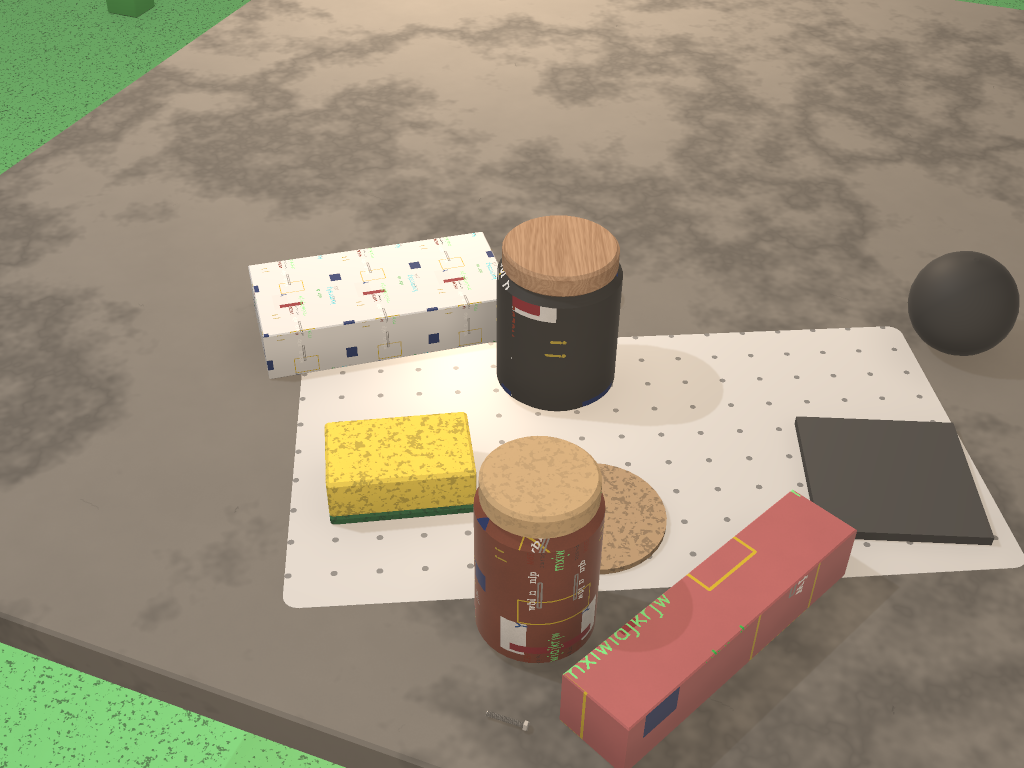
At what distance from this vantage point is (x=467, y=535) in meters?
0.70

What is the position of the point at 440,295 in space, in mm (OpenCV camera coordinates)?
(-49, -61, 819)

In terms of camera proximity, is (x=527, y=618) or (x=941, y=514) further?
(x=941, y=514)

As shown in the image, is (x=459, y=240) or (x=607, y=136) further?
(x=607, y=136)

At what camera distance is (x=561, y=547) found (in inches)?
22.31

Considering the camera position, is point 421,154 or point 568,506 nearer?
point 568,506

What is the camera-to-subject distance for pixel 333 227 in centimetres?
95.3

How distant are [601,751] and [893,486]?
26.3 centimetres

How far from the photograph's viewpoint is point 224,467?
2.423 feet

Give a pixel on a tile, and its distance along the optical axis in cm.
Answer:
[893,479], 72.8 cm

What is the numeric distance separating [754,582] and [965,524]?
0.16 m

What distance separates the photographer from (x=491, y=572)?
0.59m

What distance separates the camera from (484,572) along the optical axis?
1.954 feet

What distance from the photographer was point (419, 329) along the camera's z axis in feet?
2.67

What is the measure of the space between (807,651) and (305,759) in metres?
1.00

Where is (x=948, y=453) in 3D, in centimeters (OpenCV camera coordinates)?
(27.4, 4.4, 74.6)

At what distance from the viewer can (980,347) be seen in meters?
0.80

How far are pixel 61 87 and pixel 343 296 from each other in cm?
241.2

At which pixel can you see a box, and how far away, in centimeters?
(375, 303), 81.1 centimeters
